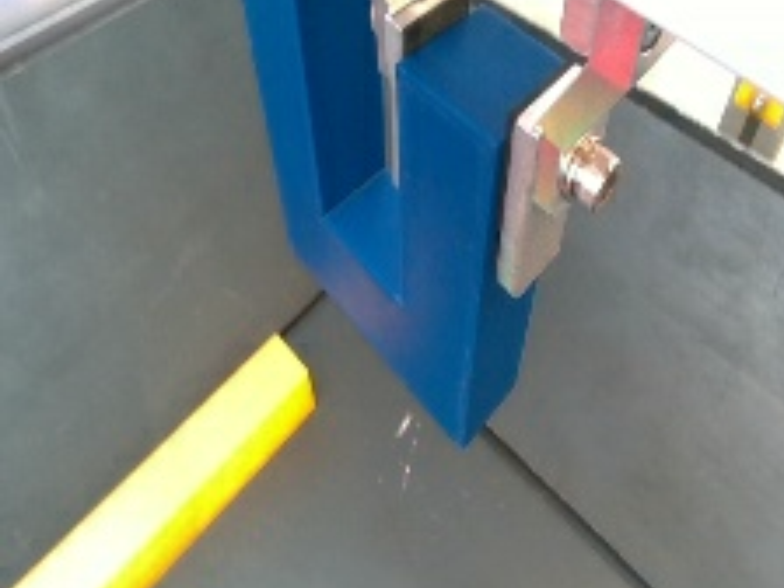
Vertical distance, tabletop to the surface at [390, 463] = 0.0 inches
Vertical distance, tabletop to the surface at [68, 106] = 5.7 inches
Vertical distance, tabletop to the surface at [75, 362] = 2.5 inches
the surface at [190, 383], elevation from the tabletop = 0.8 inches
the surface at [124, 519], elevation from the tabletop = 1.5 inches
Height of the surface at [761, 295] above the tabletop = 4.7 inches
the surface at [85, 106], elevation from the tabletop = 5.6 inches
